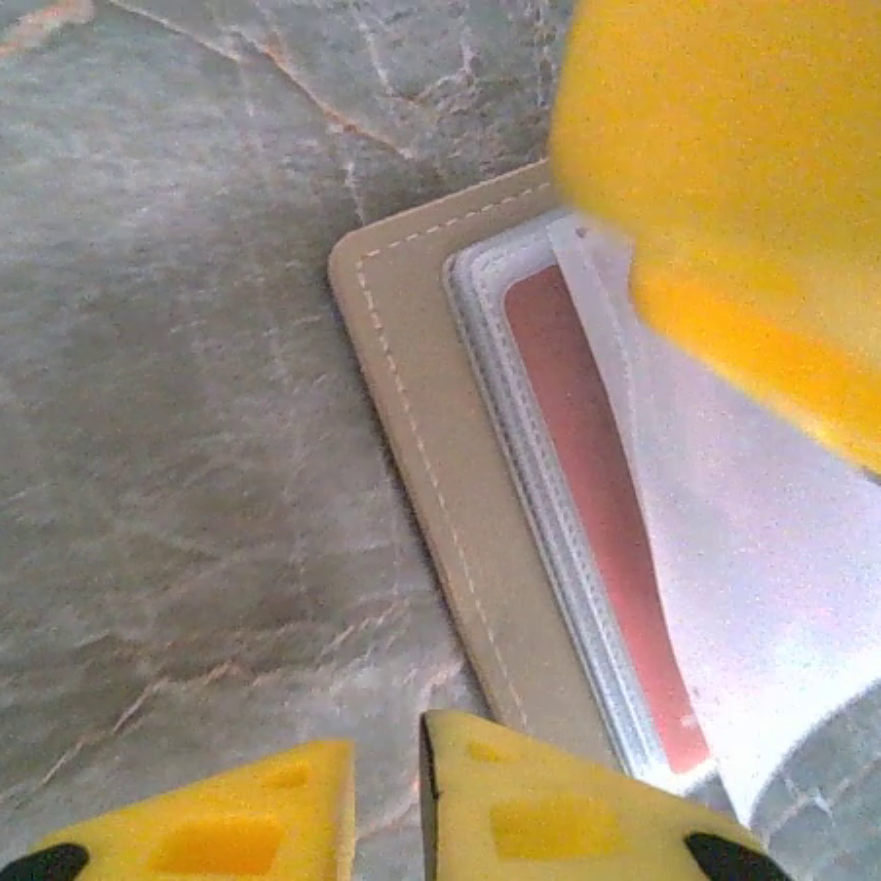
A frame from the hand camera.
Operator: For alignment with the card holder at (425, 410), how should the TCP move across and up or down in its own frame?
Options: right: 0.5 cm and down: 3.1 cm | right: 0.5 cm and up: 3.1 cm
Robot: right: 0.5 cm and up: 3.1 cm
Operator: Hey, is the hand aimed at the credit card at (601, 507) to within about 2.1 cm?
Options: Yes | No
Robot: No
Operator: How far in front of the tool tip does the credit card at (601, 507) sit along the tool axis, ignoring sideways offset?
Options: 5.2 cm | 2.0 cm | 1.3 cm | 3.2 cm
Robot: 3.2 cm
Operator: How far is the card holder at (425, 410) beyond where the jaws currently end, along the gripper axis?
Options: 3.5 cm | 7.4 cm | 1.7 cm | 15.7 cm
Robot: 3.5 cm
